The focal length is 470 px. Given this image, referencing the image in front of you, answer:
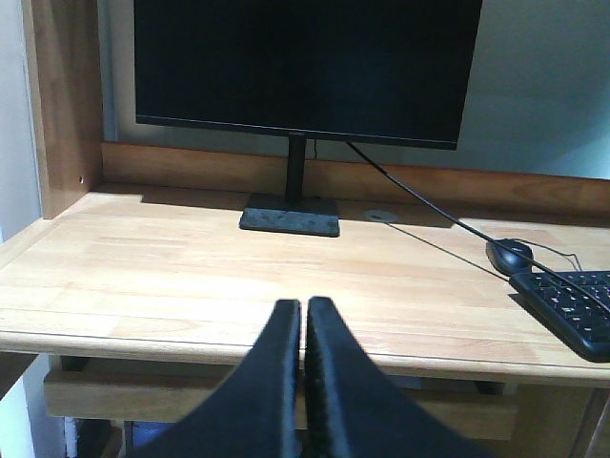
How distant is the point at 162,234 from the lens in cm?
73.5

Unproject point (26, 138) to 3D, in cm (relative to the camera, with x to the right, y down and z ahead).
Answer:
(-44.1, -11.8, 75.1)

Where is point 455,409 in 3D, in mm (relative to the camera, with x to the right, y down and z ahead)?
(169, 222, 539)

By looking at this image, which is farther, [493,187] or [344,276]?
[493,187]

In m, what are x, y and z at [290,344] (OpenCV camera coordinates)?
(-0.003, 0.025, 0.091)

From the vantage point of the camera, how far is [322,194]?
97.0 cm

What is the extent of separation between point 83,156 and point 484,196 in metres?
0.788

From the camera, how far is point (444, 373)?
51.0 centimetres

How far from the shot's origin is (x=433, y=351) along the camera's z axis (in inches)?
20.50

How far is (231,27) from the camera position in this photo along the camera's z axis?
2.423 ft

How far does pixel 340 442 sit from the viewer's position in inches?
2.40

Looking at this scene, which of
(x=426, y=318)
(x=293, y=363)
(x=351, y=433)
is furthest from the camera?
(x=426, y=318)

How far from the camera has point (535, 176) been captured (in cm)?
99.6

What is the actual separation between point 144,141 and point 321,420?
0.948 m

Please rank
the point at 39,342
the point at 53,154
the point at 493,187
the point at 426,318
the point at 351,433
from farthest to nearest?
the point at 493,187 → the point at 53,154 → the point at 426,318 → the point at 39,342 → the point at 351,433

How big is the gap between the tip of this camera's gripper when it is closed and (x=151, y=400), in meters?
0.470

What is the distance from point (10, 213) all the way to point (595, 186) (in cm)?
110.4

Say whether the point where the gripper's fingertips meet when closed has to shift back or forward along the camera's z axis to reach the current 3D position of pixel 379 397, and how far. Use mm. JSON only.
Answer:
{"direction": "back", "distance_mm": 46}

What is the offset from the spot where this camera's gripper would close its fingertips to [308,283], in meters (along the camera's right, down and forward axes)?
(0.004, 0.065, 0.514)

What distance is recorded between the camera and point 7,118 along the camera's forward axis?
0.715 m

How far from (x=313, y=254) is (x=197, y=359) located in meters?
0.274

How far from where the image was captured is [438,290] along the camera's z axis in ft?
2.137

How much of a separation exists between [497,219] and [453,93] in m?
0.306

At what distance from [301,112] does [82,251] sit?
1.293ft

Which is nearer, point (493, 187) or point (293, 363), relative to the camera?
point (293, 363)

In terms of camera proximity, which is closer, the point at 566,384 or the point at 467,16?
the point at 566,384

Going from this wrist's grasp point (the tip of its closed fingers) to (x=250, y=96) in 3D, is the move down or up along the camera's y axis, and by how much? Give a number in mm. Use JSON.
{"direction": "up", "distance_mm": 220}
